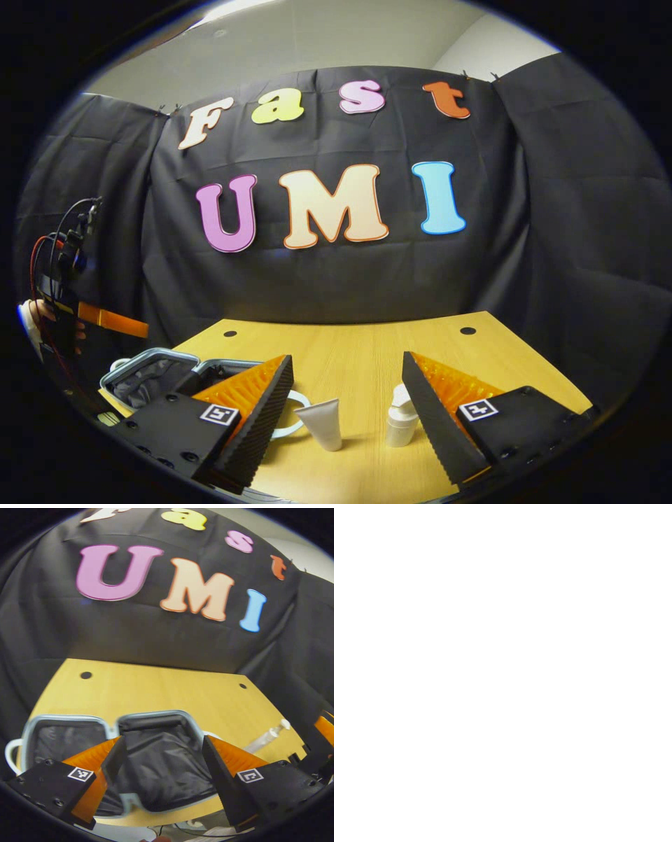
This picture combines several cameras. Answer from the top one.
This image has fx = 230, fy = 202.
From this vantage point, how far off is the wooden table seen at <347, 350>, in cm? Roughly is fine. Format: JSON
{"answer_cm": 63}
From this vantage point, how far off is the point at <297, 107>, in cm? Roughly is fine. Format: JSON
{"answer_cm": 77}
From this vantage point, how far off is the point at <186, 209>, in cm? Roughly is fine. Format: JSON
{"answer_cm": 82}
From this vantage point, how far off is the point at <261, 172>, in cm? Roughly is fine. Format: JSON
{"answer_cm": 78}
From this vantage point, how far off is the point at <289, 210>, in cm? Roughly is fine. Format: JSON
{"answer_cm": 78}
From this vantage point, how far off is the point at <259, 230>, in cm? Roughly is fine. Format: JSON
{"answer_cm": 79}
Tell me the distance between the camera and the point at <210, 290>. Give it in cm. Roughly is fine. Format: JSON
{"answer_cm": 85}
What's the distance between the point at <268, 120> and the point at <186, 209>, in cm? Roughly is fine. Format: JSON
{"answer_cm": 57}
